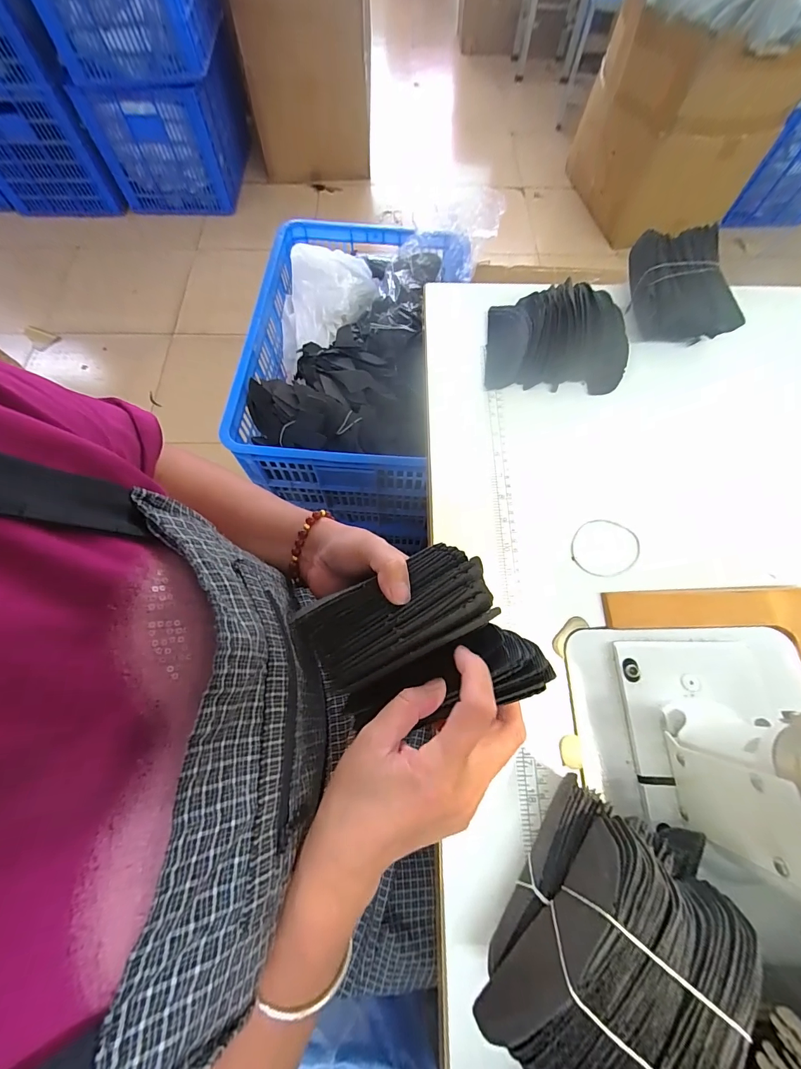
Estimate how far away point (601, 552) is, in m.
0.368
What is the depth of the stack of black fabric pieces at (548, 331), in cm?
44.6
